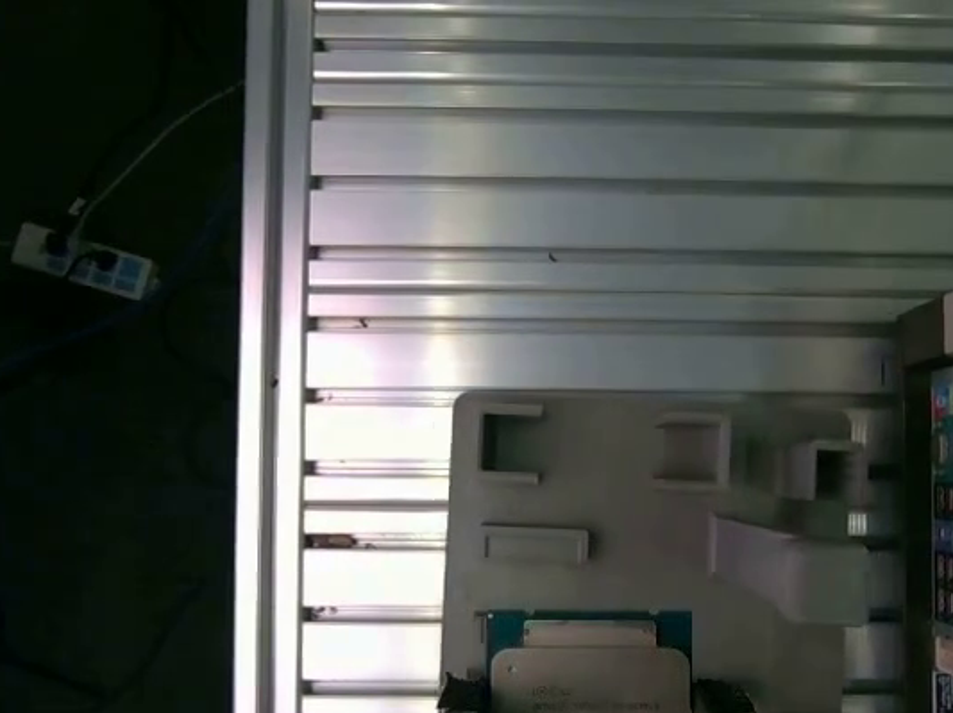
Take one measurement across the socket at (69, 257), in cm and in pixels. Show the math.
Physical size ≈ 24.2 cm
Edges: (17, 242), (156, 284)
Size in the image = √((156 - 17)² + (284 - 242)²) = 145 px
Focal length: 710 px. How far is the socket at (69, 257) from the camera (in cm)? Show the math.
Distance = focal length · physical size / size in the image = 710 · 24.2 / 145 = 118.5 cm
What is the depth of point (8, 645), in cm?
118.9
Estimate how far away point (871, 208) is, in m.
0.396
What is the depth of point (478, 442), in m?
0.344
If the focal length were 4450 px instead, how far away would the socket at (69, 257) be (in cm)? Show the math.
Distance = focal length · physical size / size in the image = 4450 · 24.2 / 145 = 742.7 cm
